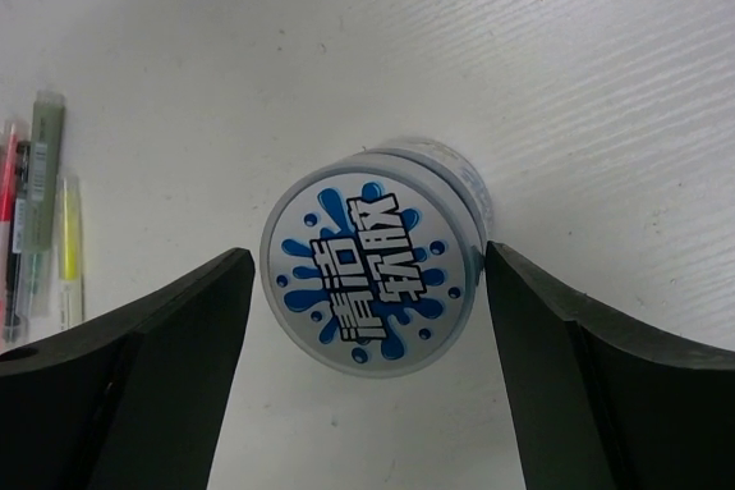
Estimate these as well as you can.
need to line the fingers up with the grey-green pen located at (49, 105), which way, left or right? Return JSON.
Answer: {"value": "left"}
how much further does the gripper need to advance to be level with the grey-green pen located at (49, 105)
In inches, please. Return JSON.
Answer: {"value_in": 4.0}
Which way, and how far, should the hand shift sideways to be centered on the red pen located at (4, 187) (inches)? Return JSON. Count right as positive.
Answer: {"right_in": -7.3}
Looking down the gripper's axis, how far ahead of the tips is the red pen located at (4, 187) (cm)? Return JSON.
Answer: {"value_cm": 8.3}
